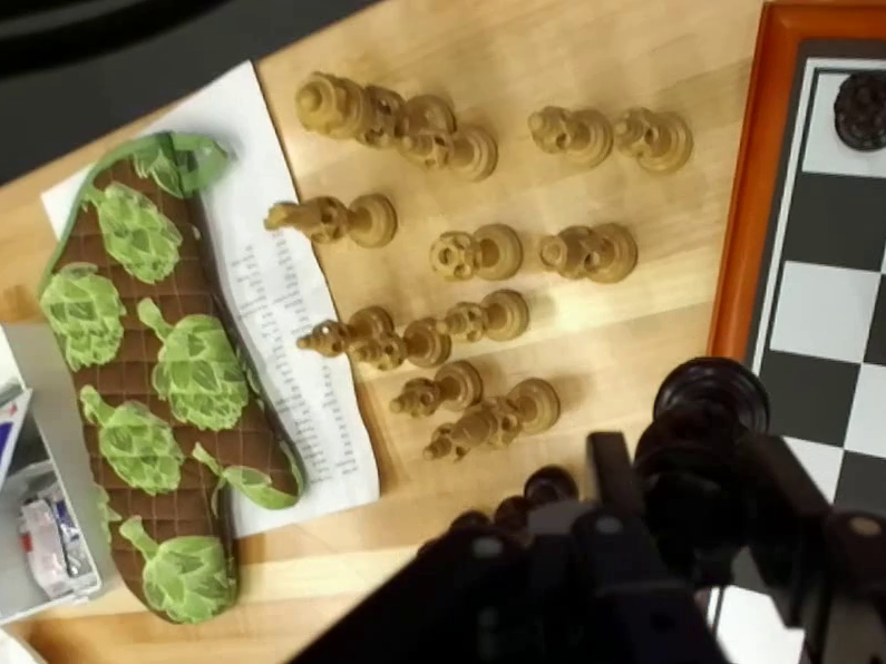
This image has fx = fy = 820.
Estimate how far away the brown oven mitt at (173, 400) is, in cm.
52.2
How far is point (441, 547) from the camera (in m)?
0.118
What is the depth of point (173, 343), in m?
0.518
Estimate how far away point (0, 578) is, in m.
0.614
